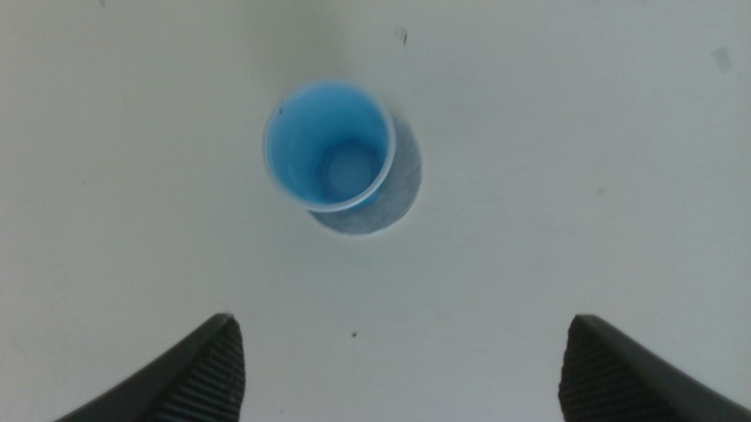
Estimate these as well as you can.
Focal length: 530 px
Determine whether the cup at (329, 143) is positioned to the right of the gripper in the frame.
(A) Yes (B) No
Answer: B
If the end effector travels 57 centimeters straight along where it's pointed, does it stop short of the cup at (329, 143)?
(A) No (B) Yes
Answer: A
